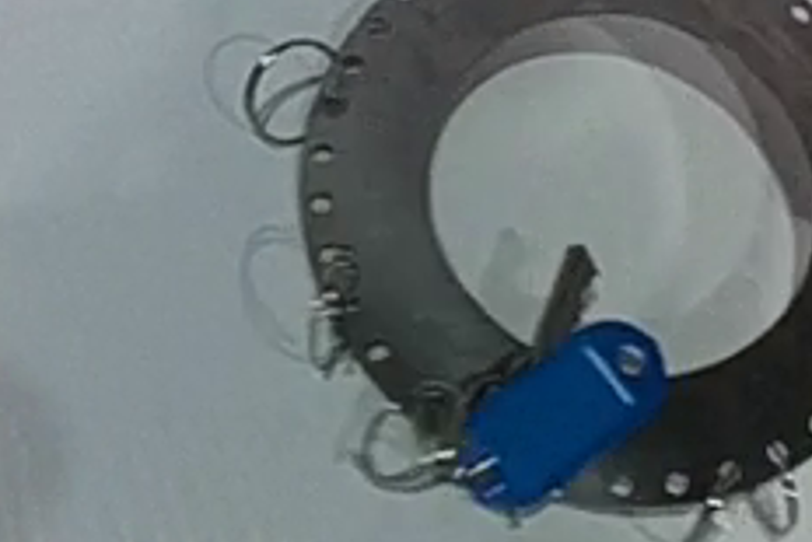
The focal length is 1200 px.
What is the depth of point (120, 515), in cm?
21.5
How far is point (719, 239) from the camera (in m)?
0.278
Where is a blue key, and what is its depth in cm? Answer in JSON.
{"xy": [593, 389], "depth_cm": 23.0}
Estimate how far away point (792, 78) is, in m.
0.282
